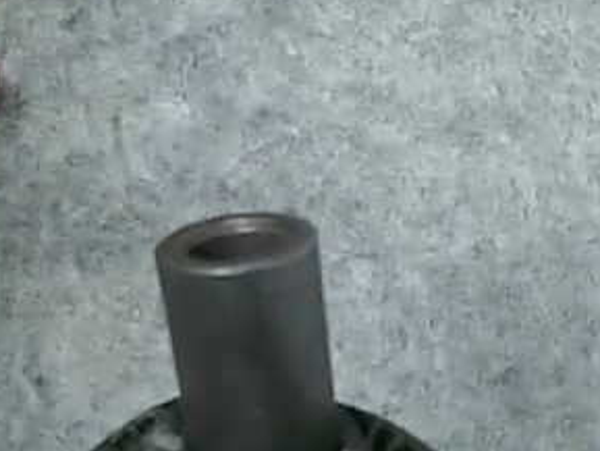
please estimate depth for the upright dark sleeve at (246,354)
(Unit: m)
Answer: 0.114
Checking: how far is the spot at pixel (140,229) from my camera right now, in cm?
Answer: 25.5
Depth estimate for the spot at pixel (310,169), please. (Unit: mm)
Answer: 272
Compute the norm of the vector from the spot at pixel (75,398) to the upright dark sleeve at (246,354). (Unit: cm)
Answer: 13.7
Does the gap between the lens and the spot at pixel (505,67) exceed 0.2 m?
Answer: Yes.
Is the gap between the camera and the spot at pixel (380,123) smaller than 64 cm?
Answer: Yes.
